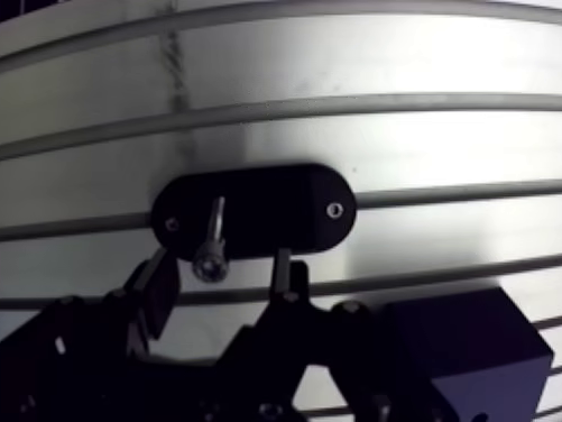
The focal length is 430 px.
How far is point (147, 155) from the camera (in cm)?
20.9
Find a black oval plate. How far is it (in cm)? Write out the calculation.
Location: (278, 196)
Edges: (150, 221), (356, 205)
Apparent span = √((356 - 150)² + (221 - 205)²) = 207 px
Actual span ≈ 10.5 cm
Depth = focal length × actual span / apparent span = 430 × 10.5 / 207 = 21.8 cm
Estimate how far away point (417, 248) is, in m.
0.23
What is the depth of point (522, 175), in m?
0.22
